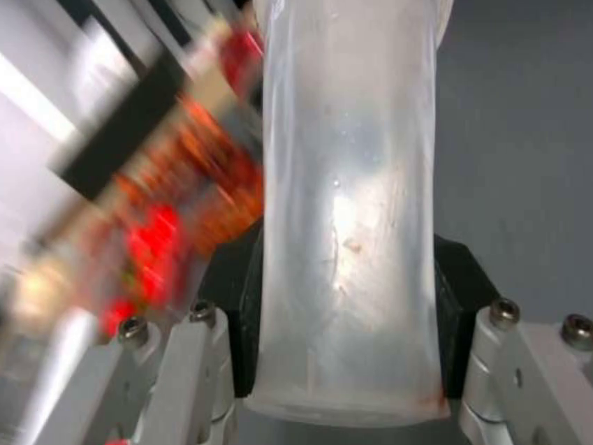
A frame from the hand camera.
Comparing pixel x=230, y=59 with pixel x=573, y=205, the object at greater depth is pixel x=230, y=59.
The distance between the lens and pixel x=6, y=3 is 0.66 m.
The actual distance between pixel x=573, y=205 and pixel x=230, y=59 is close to 0.32 m.
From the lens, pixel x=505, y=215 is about 0.15 m away.
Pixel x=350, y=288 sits 0.09 m from the camera.
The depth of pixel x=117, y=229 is 0.38 m.
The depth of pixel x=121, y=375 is 0.08 m.
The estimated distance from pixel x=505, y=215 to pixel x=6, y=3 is 0.87 m.
